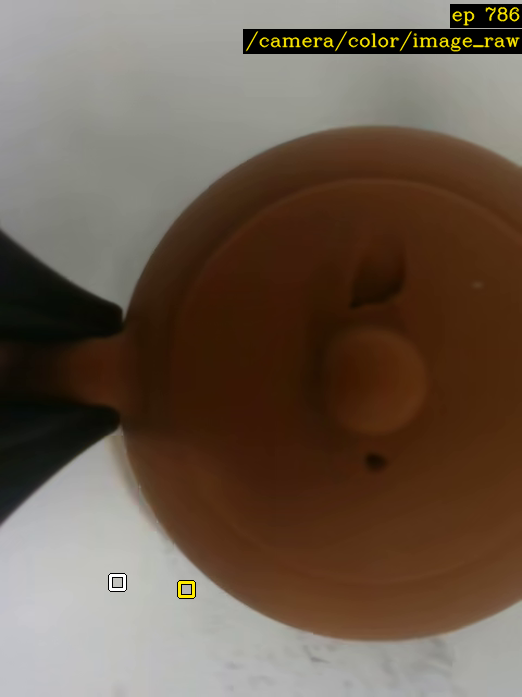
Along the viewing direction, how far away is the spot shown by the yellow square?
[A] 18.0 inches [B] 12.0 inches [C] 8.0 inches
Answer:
C
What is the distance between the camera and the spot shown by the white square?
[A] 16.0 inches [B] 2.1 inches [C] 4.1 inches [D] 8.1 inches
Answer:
D
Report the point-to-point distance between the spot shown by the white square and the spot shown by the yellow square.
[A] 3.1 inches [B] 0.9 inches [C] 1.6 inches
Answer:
B
